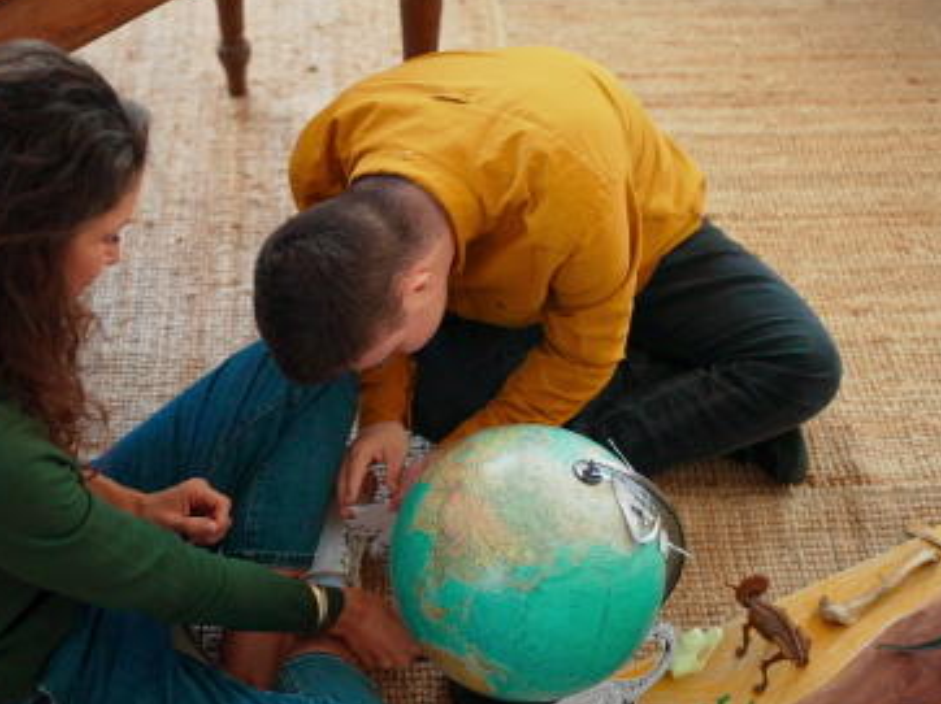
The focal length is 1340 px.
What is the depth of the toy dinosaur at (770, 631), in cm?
163.7
